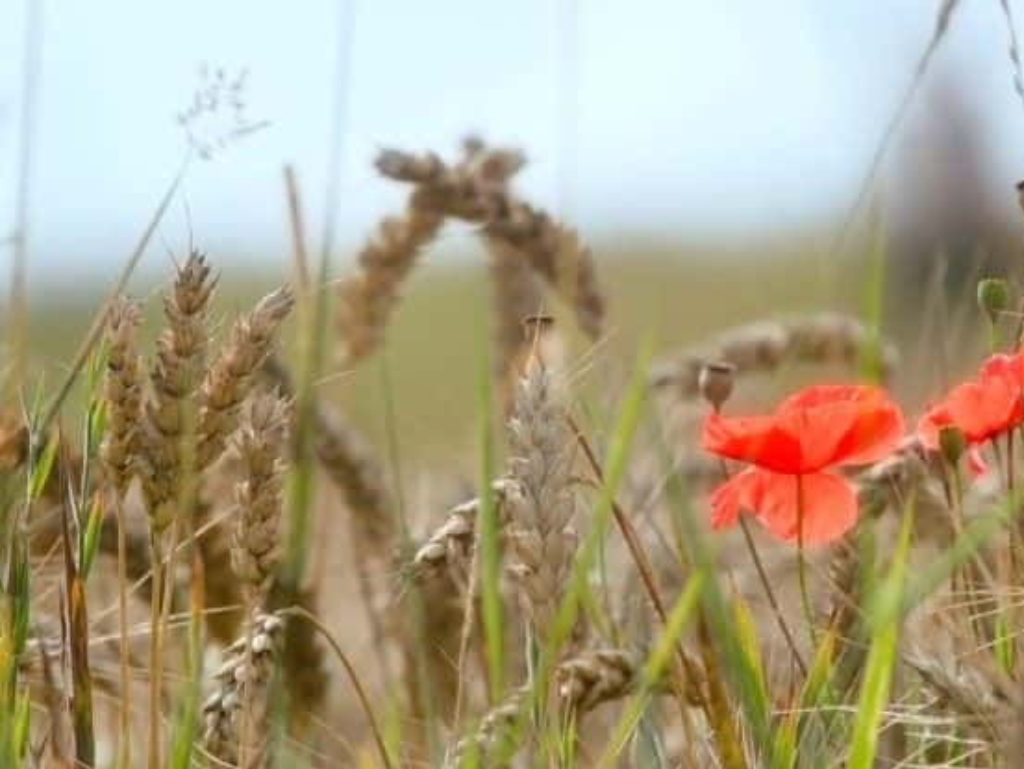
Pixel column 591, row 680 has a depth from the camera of 1.051 m.
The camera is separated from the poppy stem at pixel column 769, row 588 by 1.153 m.
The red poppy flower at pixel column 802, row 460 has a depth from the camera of 1.115 m.
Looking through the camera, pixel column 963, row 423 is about 1.089 m away.
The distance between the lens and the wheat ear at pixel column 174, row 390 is 1.051 m.
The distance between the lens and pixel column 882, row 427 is 1.129 m.
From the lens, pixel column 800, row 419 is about 1.113 m away.
